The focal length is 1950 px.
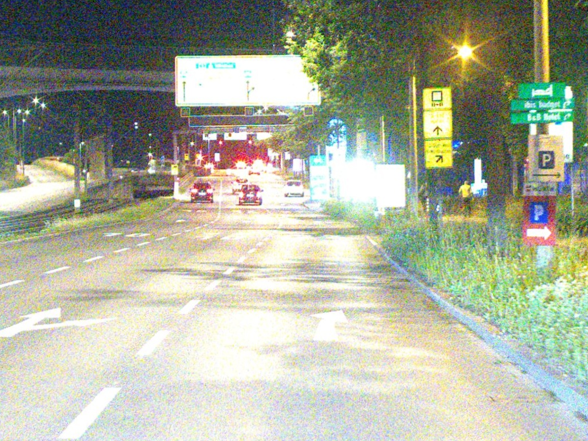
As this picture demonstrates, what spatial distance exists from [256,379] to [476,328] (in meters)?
6.73

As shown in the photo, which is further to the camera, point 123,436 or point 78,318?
point 78,318

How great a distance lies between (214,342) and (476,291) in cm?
657

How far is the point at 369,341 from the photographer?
65.5 ft

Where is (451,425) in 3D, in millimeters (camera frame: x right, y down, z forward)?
(1054, 1362, 13042)

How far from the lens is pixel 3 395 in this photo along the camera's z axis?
1459cm

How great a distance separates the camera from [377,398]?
48.4ft

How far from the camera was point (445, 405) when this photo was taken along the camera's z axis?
14099 millimetres

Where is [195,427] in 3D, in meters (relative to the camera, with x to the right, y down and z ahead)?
(-0.64, 1.33, 12.66)

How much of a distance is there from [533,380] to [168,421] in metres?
4.10

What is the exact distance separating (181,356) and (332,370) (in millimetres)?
1752

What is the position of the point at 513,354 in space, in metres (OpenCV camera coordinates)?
(2.08, 1.27, 18.56)

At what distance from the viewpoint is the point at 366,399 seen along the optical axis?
47.5 feet

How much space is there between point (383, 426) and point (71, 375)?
4066mm

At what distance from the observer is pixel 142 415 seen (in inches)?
522

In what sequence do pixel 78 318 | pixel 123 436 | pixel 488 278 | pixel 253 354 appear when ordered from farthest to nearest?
pixel 488 278 → pixel 78 318 → pixel 253 354 → pixel 123 436

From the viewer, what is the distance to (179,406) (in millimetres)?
13874

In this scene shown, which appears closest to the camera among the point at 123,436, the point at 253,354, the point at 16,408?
the point at 123,436

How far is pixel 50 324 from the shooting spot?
2199 cm

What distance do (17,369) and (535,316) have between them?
6361 millimetres

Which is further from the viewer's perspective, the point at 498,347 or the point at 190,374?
the point at 498,347

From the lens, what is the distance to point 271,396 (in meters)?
14.8

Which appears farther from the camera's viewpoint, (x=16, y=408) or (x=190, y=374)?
(x=190, y=374)
